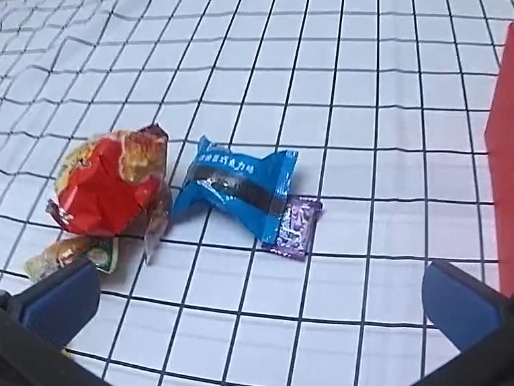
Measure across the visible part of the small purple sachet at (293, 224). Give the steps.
True size ≈ 4.0 cm
Edges: (283, 255), (302, 198)
Apparent size = √((302 − 283)² + (255 − 198)²) = 60 px
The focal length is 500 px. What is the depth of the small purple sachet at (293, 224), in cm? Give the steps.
Distance from the camera = focal length × true size / apparent size = 500 × 4.0 / 60 = 33.3 cm
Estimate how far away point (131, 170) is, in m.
0.312
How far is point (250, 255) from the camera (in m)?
0.319
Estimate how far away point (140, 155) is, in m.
0.311
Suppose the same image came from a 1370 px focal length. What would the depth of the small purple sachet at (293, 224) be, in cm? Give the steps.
Distance from the camera = focal length × true size / apparent size = 1370 × 4.0 / 60 = 91.3 cm
